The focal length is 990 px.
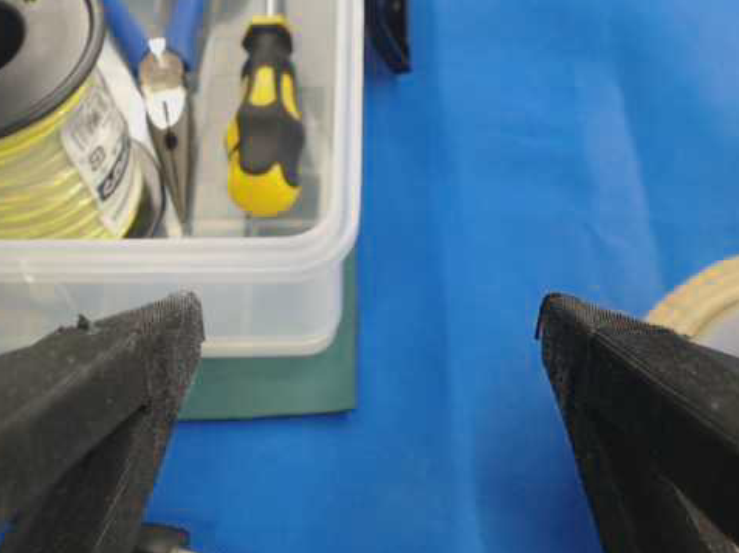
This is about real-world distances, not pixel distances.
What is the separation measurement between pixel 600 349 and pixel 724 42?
0.324 meters

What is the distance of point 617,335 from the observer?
13.6 centimetres

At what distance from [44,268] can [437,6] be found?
0.226 meters

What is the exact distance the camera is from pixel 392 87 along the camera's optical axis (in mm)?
402

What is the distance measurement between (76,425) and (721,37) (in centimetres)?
37.3

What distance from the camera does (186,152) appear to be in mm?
369

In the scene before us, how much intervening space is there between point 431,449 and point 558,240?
9.5cm

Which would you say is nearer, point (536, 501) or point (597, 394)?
point (597, 394)

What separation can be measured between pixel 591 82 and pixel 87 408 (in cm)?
32.7

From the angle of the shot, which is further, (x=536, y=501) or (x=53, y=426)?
(x=536, y=501)

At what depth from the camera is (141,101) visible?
38.7 cm

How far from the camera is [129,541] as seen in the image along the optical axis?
5.36 inches

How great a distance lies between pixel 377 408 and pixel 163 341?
0.191 metres

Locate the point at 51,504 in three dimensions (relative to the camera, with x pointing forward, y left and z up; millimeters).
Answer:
(131, 43, -31)

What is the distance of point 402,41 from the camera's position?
1.317 feet

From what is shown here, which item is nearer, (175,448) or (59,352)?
(59,352)

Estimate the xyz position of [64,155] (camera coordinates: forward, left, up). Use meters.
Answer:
(0.296, 0.092, 0.036)

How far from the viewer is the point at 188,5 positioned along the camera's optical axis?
40.3cm

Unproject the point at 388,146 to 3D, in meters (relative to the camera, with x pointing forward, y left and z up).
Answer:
(0.386, -0.007, 0.051)

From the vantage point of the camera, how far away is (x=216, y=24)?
0.416 meters

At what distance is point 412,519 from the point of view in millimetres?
309
